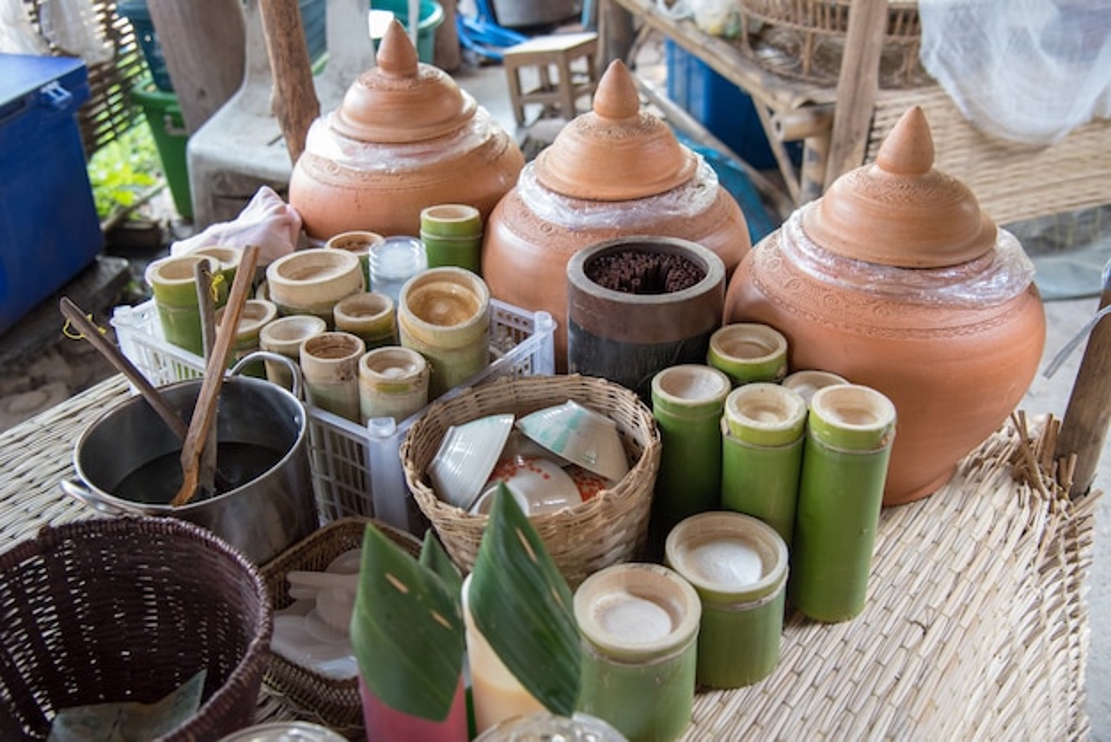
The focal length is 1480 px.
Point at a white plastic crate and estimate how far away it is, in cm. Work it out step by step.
Position in the image: (339, 439)
Edge pixels: (144, 375), (552, 371)
Span in pixels = √((552 - 144)² + (375 - 371)²) = 408 px
Physical span ≈ 43.1 cm
Distance = focal length × physical span / span in pixels = 1480 × 43.1 / 408 = 156.3 cm
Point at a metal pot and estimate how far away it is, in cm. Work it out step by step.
Position in the image: (244, 460)
Edge pixels: (73, 453), (311, 474)
Span in pixels = √((311 - 73)² + (474 - 453)²) = 239 px
Physical span ≈ 23.4 cm
Distance = focal length × physical span / span in pixels = 1480 × 23.4 / 239 = 144.9 cm
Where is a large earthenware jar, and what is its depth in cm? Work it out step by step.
Position in the image: (904, 302)
Edge pixels: (833, 185), (982, 441)
Span in pixels = √((982 - 833)² + (441 - 185)²) = 296 px
Physical span ≈ 30.3 cm
Distance = focal length × physical span / span in pixels = 1480 × 30.3 / 296 = 151.5 cm
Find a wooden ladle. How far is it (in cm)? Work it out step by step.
Position in the image: (213, 378)
Edge pixels: (178, 506), (252, 245)
Span in pixels = √((252 - 178)² + (506 - 245)²) = 271 px
Physical span ≈ 25.8 cm
Distance = focal length × physical span / span in pixels = 1480 × 25.8 / 271 = 140.9 cm
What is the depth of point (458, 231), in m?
1.77
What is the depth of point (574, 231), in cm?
167.1
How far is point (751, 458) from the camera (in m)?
1.39
